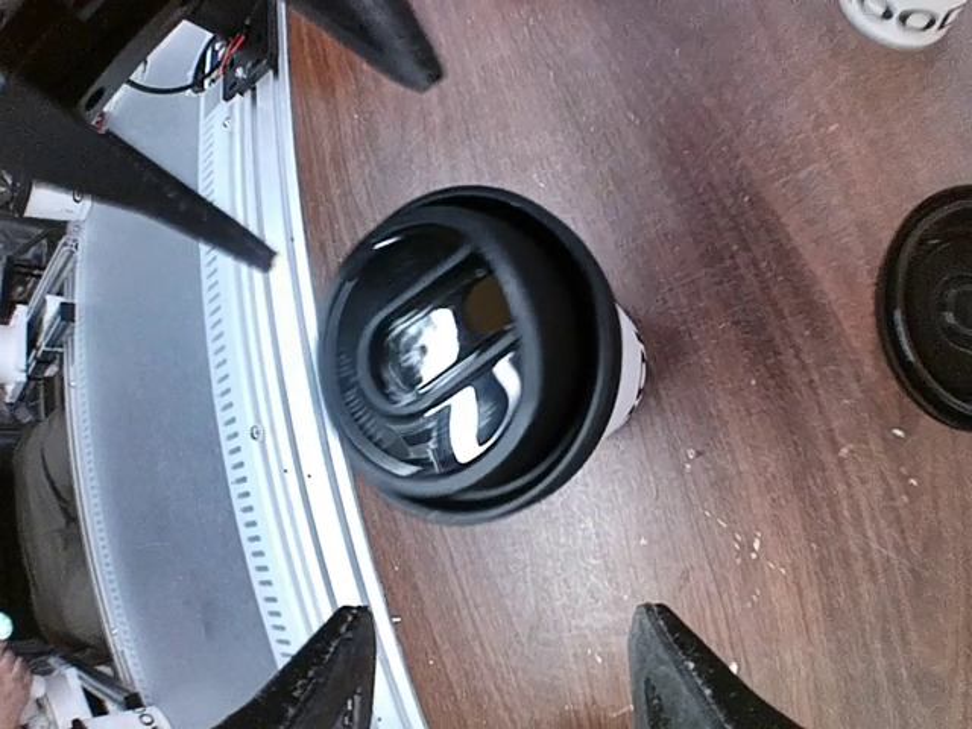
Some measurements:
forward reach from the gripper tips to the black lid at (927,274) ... 0.082 meters
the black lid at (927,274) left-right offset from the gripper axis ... right: 0.160 meters
